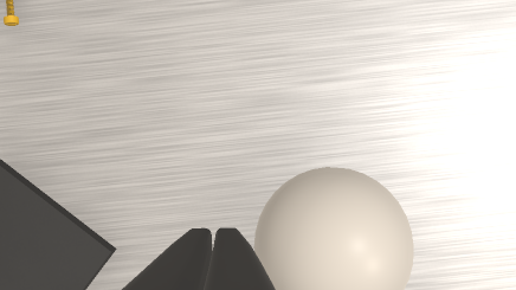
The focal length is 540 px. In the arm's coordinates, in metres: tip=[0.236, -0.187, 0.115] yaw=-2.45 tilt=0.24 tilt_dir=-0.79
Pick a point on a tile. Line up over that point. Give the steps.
Tile: at (5, 268)
Going straight down, the gripper lands at: (234, 220)
Gap right in the picture ≈ -0.087 m
Gap up in the picture ≈ -0.016 m
Picture right, in the arm's axes = (cos(yaw), sin(yaw)) = (cos(-2.45), sin(-2.45)) = (-0.770, -0.638)
Picture up, in the arm's axes = (-sin(yaw), cos(yaw)) = (0.638, -0.770)
Move = gap right * picture right + gap up * picture up = -0.087 * (-0.770, -0.638) + (-0.016) * (0.638, -0.770) = (0.057, 0.068) m
Goal = tip + move = (0.236, -0.187) + (0.057, 0.068) = (0.293, -0.119) m
Distance to move = sqrt(0.057^2 + 0.068^2) = 0.089 m
Already lined up (within 0.02 m)? 0.089 >= 0.02, so no
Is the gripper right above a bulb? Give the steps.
Bulb: at (335, 258)
Going straight down, the gripper lands at: (234, 220)
Gap right in the picture ≈ 0.034 m
Gap up in the picture ≈ -0.006 m
Picture right, in the arm's axes = (cos(yaw), sin(yaw)) = (cos(-2.45), sin(-2.45)) = (-0.770, -0.638)
Picture up, in the arm's axes = (-sin(yaw), cos(yaw)) = (0.638, -0.770)
Move = gap right * picture right + gap up * picture up = 0.034 * (-0.770, -0.638) + (-0.006) * (0.638, -0.770) = (-0.030, -0.017) m
Goal = tip + move = (0.236, -0.187) + (-0.030, -0.017) = (0.206, -0.204) m
Distance to move = sqrt((-0.030)^2 + (-0.017)^2) = 0.034 m
Lined up (within 0.02 m)? 0.034 >= 0.02, so no
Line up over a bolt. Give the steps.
Bolt: at (10, 2)
Going straight down, the gripper lands at: (234, 220)
Gap right in the picture ≈ -0.090 m
Gap up in the picture ≈ 0.090 m
Picture right, in the arm's axes = (cos(yaw), sin(yaw)) = (cos(-2.45), sin(-2.45)) = (-0.770, -0.638)
Picture up, in the arm's axes = (-sin(yaw), cos(yaw)) = (0.638, -0.770)
Move = gap right * picture right + gap up * picture up = -0.090 * (-0.770, -0.638) + 0.090 * (0.638, -0.770) = (0.127, -0.012) m
Goal = tip + move = (0.236, -0.187) + (0.127, -0.012) = (0.363, -0.199) m
Distance to move = sqrt(0.127^2 + (-0.012)^2) = 0.128 m
Already lined up (within 0.02 m)? 0.128 >= 0.02, so no
